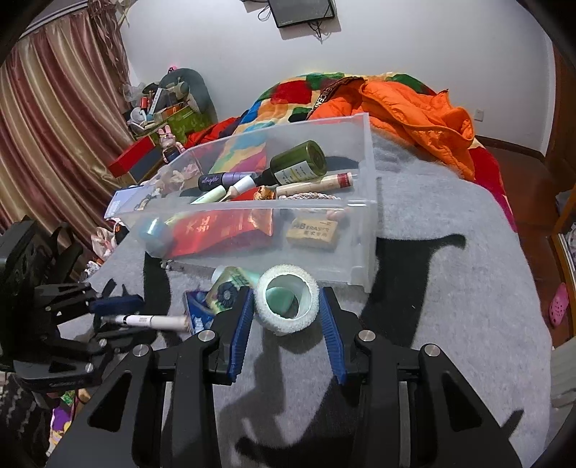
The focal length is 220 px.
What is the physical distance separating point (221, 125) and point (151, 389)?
1294 millimetres

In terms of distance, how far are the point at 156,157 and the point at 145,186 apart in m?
1.145

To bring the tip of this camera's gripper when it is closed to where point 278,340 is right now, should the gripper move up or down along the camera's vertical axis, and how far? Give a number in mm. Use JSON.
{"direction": "down", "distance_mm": 30}

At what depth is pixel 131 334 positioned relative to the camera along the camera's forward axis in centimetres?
14.4

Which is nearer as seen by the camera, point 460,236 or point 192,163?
point 460,236

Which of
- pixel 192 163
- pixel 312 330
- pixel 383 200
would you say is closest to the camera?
pixel 312 330

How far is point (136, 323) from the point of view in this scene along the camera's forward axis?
155 millimetres

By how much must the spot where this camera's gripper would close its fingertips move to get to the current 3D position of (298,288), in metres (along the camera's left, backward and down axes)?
(-0.008, -0.002, -0.007)

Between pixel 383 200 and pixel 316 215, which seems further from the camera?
pixel 383 200

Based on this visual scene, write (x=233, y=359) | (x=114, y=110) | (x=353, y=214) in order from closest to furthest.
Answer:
(x=233, y=359) < (x=353, y=214) < (x=114, y=110)

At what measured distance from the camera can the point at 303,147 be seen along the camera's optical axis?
220 millimetres

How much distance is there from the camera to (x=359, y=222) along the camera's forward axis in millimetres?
103

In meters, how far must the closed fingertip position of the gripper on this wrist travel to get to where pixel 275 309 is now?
0.009

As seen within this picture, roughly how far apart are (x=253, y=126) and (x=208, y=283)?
0.623 metres

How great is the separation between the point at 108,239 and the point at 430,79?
2.109 m

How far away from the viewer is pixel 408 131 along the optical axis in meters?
0.301

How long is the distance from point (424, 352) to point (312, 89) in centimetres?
84.5

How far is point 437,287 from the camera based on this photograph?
124 mm

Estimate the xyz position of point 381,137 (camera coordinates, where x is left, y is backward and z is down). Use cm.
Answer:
(-17.5, -33.9, -18.1)

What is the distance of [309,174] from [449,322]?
7.34 inches

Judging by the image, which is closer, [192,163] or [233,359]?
[233,359]

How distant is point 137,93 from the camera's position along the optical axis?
1.398 metres

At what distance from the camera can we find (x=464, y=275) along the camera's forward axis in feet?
0.401

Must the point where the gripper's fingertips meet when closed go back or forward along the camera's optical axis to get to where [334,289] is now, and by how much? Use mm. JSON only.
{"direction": "forward", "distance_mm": 25}

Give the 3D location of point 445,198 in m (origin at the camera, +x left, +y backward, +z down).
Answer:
(-0.160, -0.175, -0.040)

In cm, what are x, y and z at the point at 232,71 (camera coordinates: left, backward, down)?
(40.4, -136.4, -133.2)

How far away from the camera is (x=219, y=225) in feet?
0.469
